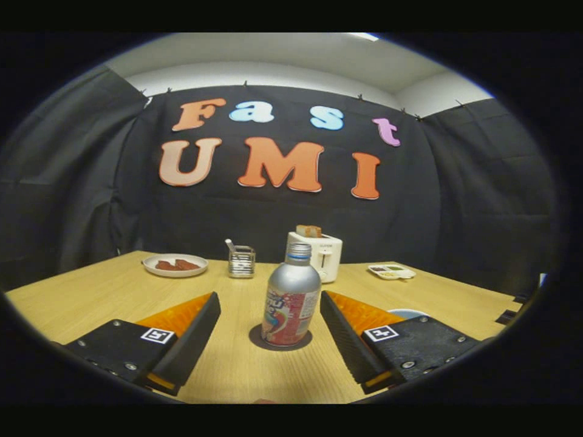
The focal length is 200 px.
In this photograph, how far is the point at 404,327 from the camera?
7.2cm

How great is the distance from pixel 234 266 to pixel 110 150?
0.879 m

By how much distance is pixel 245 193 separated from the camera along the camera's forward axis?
30.46 inches

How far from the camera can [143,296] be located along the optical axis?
0.980 ft

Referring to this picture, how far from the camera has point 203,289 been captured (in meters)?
0.412

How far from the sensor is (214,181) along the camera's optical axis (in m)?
0.759

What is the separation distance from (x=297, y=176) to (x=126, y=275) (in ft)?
2.384

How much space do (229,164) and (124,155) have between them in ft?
1.857

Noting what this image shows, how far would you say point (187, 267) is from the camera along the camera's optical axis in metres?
0.493

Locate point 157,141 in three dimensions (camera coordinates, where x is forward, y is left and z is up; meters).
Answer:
(0.724, 0.618, 0.436)

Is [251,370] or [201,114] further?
[201,114]

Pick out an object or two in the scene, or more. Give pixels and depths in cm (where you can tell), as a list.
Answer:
- small clear holder (241, 261)
- plate (175, 264)
- bottle (291, 297): 21.6 cm
- small divided dish (391, 271): 61.4 cm
- dark round coaster (282, 348): 22.3 cm
- white toaster (322, 255): 49.2 cm

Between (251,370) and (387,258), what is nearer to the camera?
(251,370)

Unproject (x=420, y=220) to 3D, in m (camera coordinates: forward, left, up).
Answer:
(0.868, -0.667, -0.004)

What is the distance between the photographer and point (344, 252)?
820 mm

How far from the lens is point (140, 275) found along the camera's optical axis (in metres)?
0.401

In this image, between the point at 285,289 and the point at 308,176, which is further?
the point at 308,176

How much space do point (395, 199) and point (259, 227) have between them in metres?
0.642
